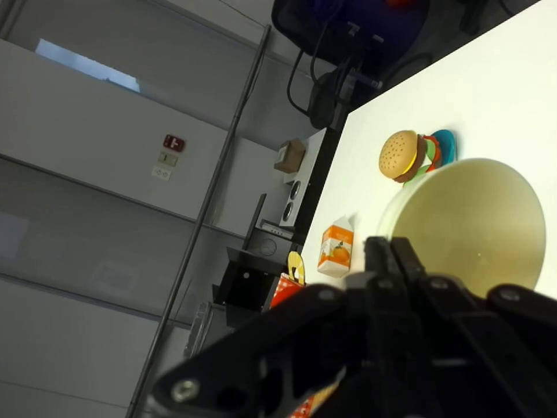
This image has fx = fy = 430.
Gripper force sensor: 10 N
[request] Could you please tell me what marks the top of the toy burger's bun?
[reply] Small, pale sesame-seed-like dots.
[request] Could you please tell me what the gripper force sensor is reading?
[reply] 10 N
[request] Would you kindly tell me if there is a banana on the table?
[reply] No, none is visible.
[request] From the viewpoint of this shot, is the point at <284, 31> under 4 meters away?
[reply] Yes
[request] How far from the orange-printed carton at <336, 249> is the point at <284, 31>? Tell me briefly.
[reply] Straight line: 2.25 meters.
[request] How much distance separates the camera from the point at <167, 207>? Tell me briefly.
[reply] Close to 2.74 meters.
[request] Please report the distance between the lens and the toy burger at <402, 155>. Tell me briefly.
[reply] Maybe 0.52 meters.
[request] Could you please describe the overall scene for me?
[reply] A dark gripper reaches over a white table holding a pale bowl, a toy burger and a small carton with an orange printed on it. Behind the table are a dark blue object with cables, some dark equipment and a light-colored wall. The view is tilted, so the room appears at an angle.
